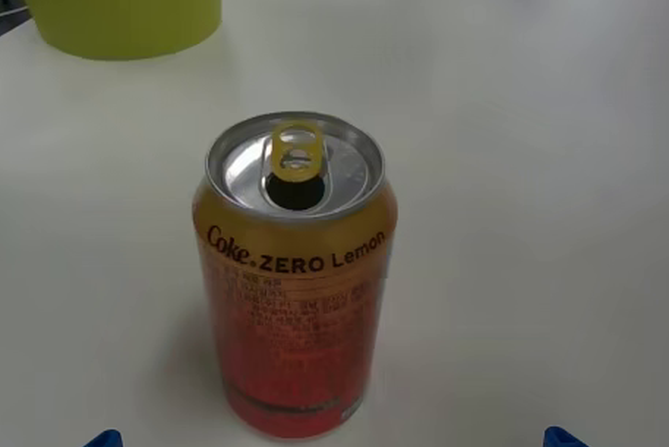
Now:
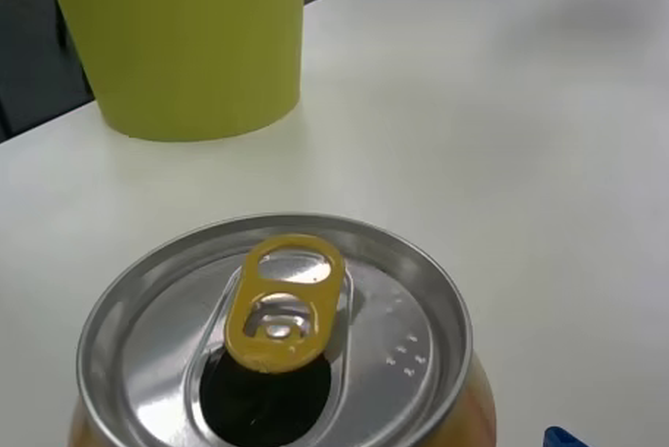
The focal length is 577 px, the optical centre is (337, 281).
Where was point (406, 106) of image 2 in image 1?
[315, 22]
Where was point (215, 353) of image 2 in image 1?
[267, 177]
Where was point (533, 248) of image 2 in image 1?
[422, 138]
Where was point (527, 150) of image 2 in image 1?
[417, 60]
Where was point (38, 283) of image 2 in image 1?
[38, 184]
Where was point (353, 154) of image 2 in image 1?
[276, 67]
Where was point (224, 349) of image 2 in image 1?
[271, 174]
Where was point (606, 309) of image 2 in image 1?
[472, 179]
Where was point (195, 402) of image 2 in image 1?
[265, 195]
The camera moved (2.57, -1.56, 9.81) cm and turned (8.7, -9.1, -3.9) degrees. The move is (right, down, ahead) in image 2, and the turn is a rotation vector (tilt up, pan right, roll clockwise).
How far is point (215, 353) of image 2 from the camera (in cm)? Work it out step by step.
In image 1: (267, 177)
Lens distortion: small
Without the rotation = (267, 177) rotated by (-8.7, 9.1, 3.9) degrees = (364, 265)
Parallax in x = 364 - 215 = 149 px
Pixels from centre = 364 - 337 = 27 px
Depth = (focal length * move right - pixels from centre * move ahead) / parallax = (577 * 2.57 - 27 * 9.81) / 149 = (1482.89 - 264.87) / 149 = 1218.02 / 149 = 8.2 cm
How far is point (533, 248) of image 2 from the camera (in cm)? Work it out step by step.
In image 1: (422, 138)
Lens distortion: small
Without the rotation = (422, 138) rotated by (-8.7, 9.1, 3.9) degrees = (522, 234)
Parallax in y = 234 - 248 = -14 px
Pixels from centre = 234 - 281 = -47 px
Depth = (focal length * move down - pixels from centre * move ahead) / parallax = (577 * (-1.56) - (-47) * 9.81) / (-14) = (-900.12 - (-461.07)) / (-14) = -439.05 / (-14) = 31.4 cm
